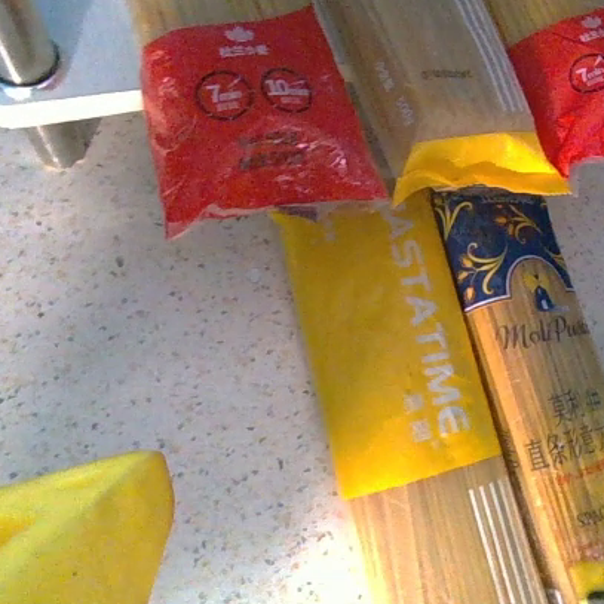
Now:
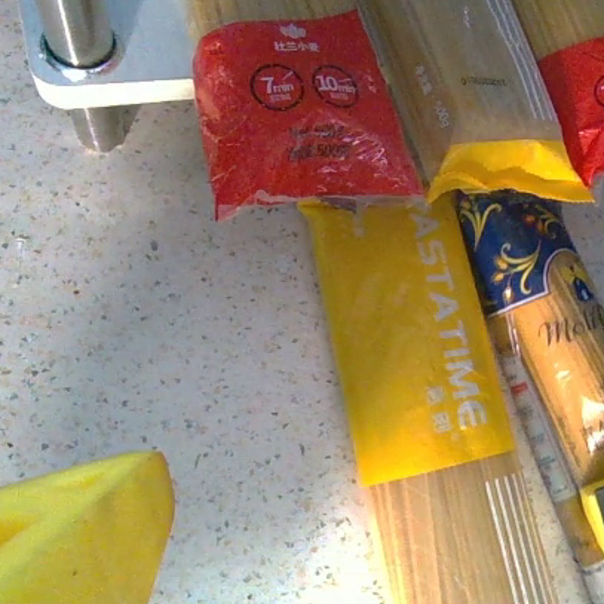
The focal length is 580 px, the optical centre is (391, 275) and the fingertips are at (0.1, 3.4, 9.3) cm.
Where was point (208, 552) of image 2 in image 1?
[186, 574]
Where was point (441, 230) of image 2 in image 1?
[416, 229]
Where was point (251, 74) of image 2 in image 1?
[196, 84]
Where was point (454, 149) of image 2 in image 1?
[419, 146]
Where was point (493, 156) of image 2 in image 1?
[460, 152]
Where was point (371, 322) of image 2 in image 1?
[346, 329]
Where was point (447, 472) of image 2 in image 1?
[429, 482]
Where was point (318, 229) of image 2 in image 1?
[289, 235]
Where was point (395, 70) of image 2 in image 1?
[356, 66]
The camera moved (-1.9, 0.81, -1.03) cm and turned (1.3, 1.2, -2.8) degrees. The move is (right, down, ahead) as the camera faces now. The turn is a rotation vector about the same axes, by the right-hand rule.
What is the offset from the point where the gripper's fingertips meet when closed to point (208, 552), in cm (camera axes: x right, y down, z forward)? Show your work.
In image 1: (186, 574)
Lens distortion: small
Without the rotation = (186, 574) rotated by (-1.3, -1.2, 2.8) degrees = (155, 582)
Disparity in x = 155 - 208 = -53 px
Pixels from centre = 155 - 391 = -236 px
Depth = (focal length × move right - pixels from centre × move ahead) / disparity = (580 × (-1.9) - (-236) × (-1.03)) / (-53) = (-1102 - 243.08) / (-53) = -1345.08 / (-53) = 25.4 cm
Right of the camera ≈ -8.1 cm
Down from the camera ≈ 12.2 cm
Offset = (right, down, depth) - fingertips = (-8.1, 12.2, 25.4) - (0.1, 3.4, 9.3) = (-8.2, 8.8, 16.1) cm
Is that point where the fingertips would close? no
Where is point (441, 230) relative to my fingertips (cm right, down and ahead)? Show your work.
In image 1: (416, 229)
Lens distortion: small
Without the rotation = (416, 229) rotated by (-1.3, -1.2, 2.8) degrees = (406, 243)
Disparity in x = 406 - 441 = -35 px
Pixels from centre = 406 - 391 = 15 px
Depth = (focal length × move right - pixels from centre × move ahead) / disparity = (580 × (-1.9) - 15 × (-1.03)) / (-35) = (-1102 - (-15.45)) / (-35) = -1086.55 / (-35) = 31.0 cm
Right of the camera = (x - centre x) × depth / focal length = (441 - 391) × 31.0 / 580 = 2.7 cm
Down from the camera = (y - centre y) × depth / focal length = (230 - 275) × 31.0 / 580 = -2.4 cm
Offset = (right, down, depth) - fingertips = (2.7, -2.4, 31.0) - (0.1, 3.4, 9.3) = (2.6, -5.8, 21.7) cm
Is that point where the fingertips would close? no
